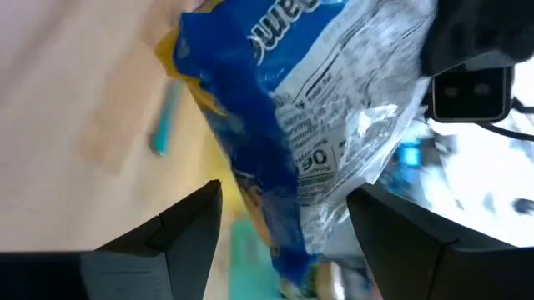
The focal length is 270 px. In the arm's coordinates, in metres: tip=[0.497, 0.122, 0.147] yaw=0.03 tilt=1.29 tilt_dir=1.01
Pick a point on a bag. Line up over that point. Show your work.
Bag: pixel (309, 116)
Where the gripper would land: (291, 194)
Offset right in the picture ~ -0.034 m, after correcting for the viewing angle (in raw pixels, the point is right of the landing spot)
Offset up in the picture ~ 0.008 m
Picture right, in the arm's axes = (cos(yaw), sin(yaw)) = (cos(0.03), sin(0.03)) = (1.000, 0.030)
Picture up, in the arm's axes = (-sin(yaw), cos(yaw)) = (-0.030, 1.000)
Move = offset right * picture right + offset up * picture up = -0.034 * (1.000, 0.030) + 0.008 * (-0.030, 1.000) = (-0.034, 0.007) m
Target = tip + move = (0.497, 0.122) + (-0.034, 0.007) = (0.463, 0.129) m
Length of the move = sqrt((-0.034)**2 + 0.007**2) = 0.035 m
Lined up before moving (within 0.02 m)? 0.035 >= 0.02, so no
